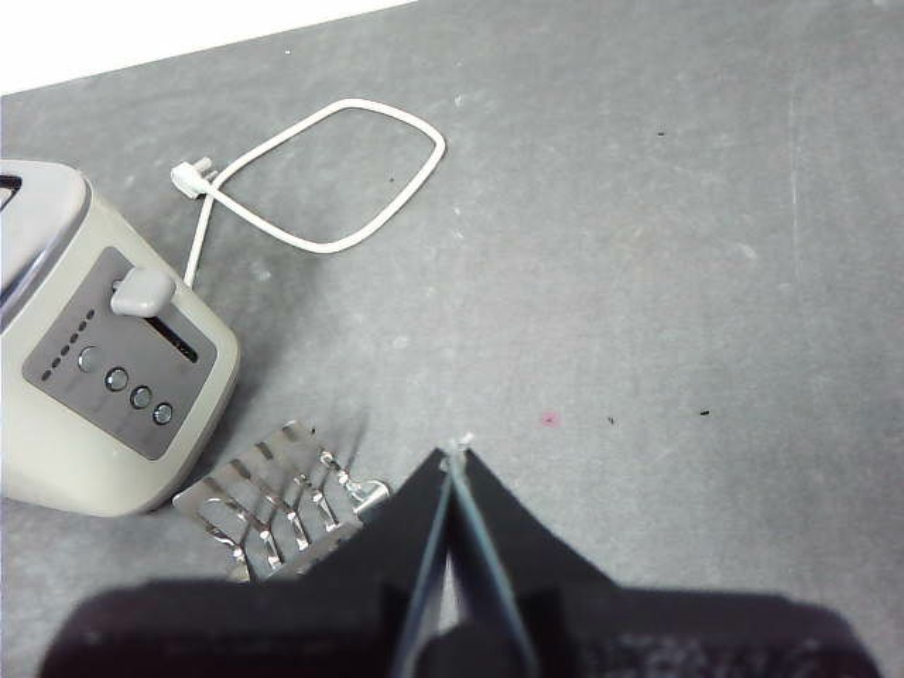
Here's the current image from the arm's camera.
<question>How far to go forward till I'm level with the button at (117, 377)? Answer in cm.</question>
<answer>20.3 cm</answer>
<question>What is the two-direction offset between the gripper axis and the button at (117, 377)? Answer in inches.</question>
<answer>left by 7.4 in and down by 2.9 in</answer>
